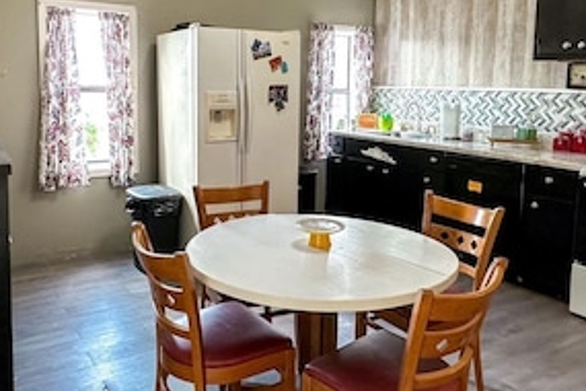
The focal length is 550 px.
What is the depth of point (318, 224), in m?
2.494
